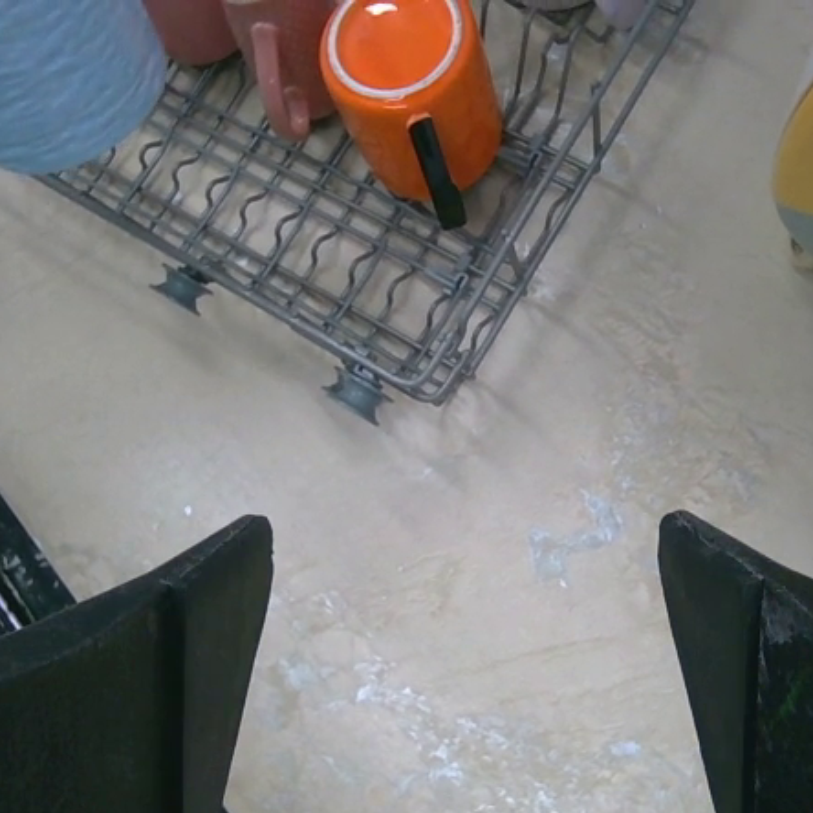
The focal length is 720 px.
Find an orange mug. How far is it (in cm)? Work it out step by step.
Pixel: (403, 63)
Edges: (348, 127), (493, 88)
Size in pixels = sqrt((493 - 348)^2 + (127 - 88)^2) = 150 px
Physical size: about 8.0 cm
Depth = focal length * physical size / size in pixels = 720 * 8.0 / 150 = 38.4 cm
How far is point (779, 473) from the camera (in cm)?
39.0
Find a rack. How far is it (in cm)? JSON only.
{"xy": [268, 218], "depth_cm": 46.5}
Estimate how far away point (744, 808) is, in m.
0.104
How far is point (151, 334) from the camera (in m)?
0.475
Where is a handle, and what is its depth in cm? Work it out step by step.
Pixel: (423, 136)
Edges: (418, 117), (456, 226)
Size in pixels = sqrt((456 - 418)^2 + (226 - 117)^2) = 115 px
Physical size: about 6.1 cm
Depth = focal length * physical size / size in pixels = 720 * 6.1 / 115 = 38.2 cm
